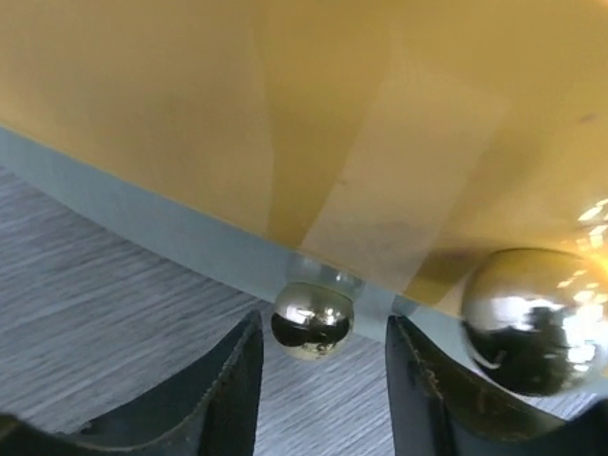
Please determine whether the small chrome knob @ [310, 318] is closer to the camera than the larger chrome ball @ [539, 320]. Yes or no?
No.

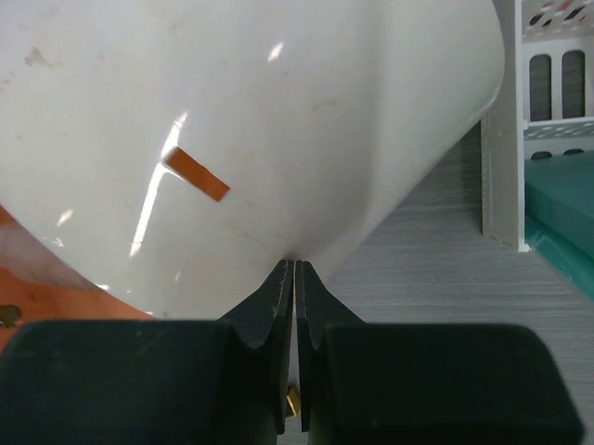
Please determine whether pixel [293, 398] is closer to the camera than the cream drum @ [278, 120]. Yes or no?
No.

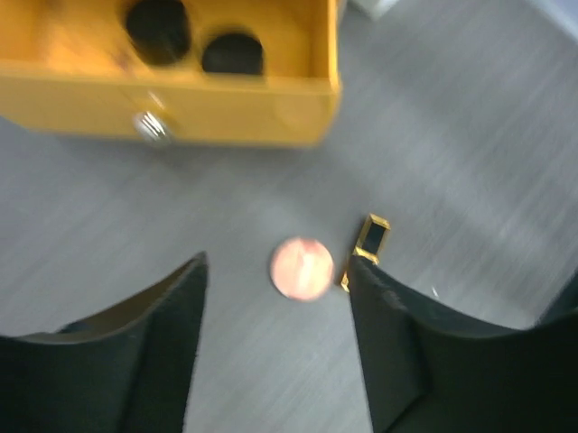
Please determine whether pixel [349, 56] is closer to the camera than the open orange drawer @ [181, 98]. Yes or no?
No.

